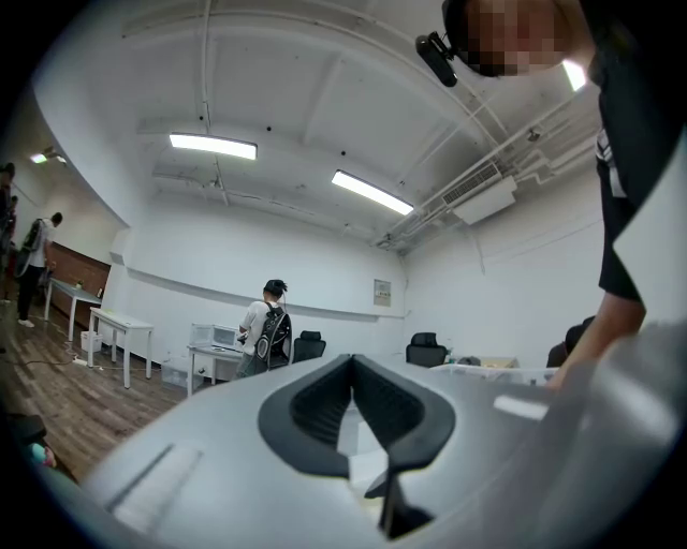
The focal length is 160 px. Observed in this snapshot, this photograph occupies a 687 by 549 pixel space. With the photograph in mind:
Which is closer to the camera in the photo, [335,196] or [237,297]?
[237,297]

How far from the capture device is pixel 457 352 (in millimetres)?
2131

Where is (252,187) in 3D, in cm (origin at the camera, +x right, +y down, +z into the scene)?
(-152.6, -141.9, 226.2)

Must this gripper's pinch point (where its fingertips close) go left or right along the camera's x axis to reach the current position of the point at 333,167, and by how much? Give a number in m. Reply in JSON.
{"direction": "left", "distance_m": 0.178}

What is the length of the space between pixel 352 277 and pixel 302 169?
6.676ft

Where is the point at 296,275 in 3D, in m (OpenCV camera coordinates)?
(-0.830, 0.029, 2.671)

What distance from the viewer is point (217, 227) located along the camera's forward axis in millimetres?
2264

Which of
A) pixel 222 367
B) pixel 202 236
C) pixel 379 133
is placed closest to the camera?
pixel 379 133

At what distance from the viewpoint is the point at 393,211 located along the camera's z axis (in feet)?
9.479

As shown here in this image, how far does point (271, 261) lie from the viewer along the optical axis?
2549 mm

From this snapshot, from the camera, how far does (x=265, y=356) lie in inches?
42.93

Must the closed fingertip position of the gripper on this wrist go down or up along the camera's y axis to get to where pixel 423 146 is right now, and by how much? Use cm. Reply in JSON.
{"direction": "up", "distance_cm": 172.6}

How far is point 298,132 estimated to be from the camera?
1.653 meters

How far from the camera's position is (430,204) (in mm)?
2556

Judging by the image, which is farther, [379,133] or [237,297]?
[237,297]

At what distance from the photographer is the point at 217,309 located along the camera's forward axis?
207.3 cm

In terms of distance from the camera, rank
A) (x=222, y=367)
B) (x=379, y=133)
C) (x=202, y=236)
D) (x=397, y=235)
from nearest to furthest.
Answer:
(x=379, y=133) → (x=222, y=367) → (x=202, y=236) → (x=397, y=235)

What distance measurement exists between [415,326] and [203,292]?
3.844m

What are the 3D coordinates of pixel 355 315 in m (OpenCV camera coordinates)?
(0.186, 0.796, 2.964)

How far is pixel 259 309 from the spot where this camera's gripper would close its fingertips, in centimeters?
136.5

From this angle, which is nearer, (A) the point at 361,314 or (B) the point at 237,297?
(B) the point at 237,297

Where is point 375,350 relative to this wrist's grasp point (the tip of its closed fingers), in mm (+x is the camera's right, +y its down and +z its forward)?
(564, 1454, 2859)

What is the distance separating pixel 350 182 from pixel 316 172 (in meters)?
0.760

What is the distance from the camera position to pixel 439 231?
290.9cm

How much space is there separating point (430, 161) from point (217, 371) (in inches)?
171.75

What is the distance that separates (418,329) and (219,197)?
450.1cm

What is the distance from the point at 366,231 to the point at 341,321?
1729 mm
